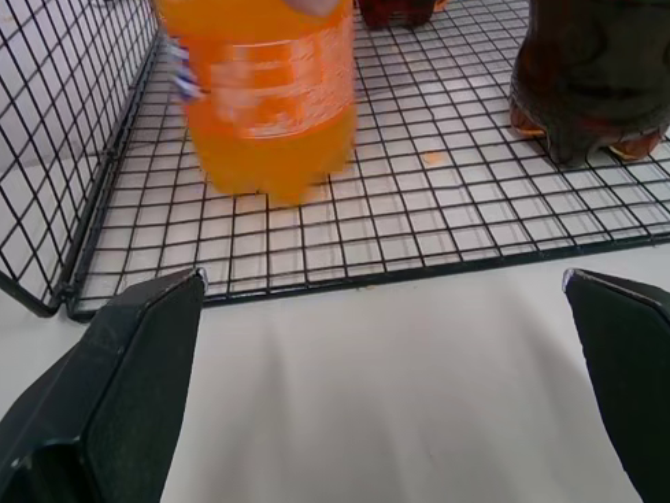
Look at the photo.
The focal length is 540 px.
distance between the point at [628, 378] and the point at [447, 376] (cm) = 7.0
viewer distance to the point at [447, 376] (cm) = 14.9
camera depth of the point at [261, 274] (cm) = 18.6
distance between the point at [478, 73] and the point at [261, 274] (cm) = 16.6
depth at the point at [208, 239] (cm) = 20.1
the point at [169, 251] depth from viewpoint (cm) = 20.0
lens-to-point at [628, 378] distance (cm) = 8.1
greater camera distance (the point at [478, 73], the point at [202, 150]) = point at [478, 73]
